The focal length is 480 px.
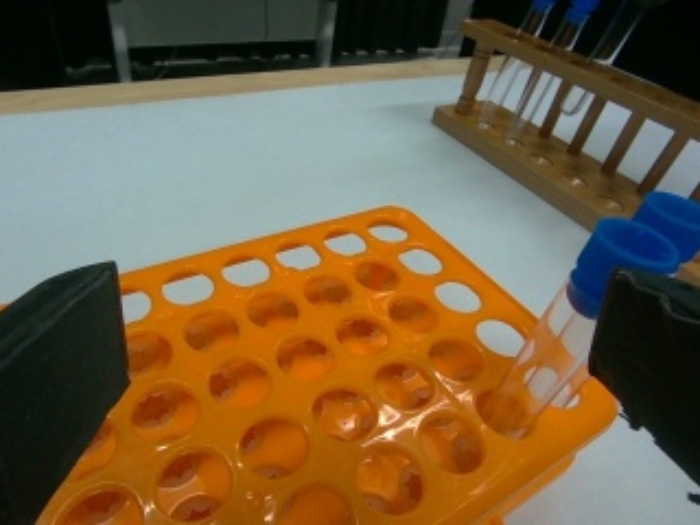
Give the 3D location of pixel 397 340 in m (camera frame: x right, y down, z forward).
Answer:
(0.016, 0.026, 0.163)

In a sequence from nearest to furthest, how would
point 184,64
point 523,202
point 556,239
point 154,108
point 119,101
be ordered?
point 556,239, point 523,202, point 154,108, point 119,101, point 184,64

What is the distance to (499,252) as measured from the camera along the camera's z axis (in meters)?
0.296

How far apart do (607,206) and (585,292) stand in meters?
0.265

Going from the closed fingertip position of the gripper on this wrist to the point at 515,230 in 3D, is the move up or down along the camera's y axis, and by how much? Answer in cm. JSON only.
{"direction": "up", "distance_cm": 2.8}

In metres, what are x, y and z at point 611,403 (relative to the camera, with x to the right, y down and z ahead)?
(0.084, 0.046, 0.160)

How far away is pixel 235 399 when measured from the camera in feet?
0.463

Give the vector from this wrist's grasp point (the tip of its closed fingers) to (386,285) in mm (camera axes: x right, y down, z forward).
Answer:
(13, 2, 78)

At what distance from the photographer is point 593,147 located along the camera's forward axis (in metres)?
0.434

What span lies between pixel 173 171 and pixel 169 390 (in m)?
0.212

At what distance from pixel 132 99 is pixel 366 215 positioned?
324 millimetres

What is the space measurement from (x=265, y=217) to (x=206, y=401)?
16.8 centimetres

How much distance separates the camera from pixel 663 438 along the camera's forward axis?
0.249 feet

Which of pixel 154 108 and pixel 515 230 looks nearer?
pixel 515 230

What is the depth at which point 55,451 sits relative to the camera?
65 mm

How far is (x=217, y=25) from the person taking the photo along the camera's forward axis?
5.344 ft

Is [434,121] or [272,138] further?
[434,121]

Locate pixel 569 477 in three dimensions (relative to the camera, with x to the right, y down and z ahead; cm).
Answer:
(8.4, 8.3, 18.9)

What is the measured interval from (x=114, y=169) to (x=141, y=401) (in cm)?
22.1

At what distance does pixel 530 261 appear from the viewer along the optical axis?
0.294 metres

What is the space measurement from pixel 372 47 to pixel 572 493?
265.6cm

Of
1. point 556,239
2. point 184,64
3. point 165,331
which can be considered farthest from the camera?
point 184,64

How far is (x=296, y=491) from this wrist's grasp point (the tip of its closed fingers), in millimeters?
52

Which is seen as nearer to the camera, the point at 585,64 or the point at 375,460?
the point at 375,460

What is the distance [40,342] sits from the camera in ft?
0.200

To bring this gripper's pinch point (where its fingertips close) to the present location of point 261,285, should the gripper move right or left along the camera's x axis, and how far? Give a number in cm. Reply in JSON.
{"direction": "left", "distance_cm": 3.3}

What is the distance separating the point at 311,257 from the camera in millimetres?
204
